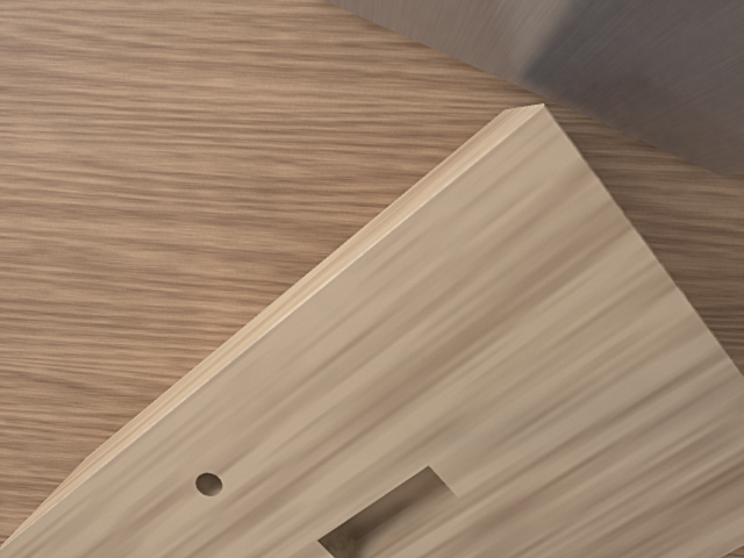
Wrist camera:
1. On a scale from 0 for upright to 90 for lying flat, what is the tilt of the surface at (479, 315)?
about 90°
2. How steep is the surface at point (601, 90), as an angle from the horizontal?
about 74°
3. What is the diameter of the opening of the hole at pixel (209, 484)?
about 0.8 cm
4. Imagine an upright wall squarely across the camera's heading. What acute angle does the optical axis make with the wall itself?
about 17°
